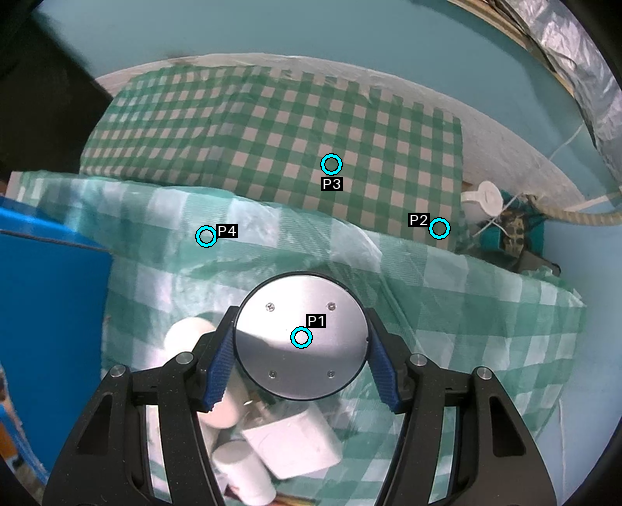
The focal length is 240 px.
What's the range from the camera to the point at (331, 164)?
~0.508 m

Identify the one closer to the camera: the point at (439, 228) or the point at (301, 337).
the point at (301, 337)

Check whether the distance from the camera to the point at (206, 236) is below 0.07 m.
no

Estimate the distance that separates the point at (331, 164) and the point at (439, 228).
~0.284 m

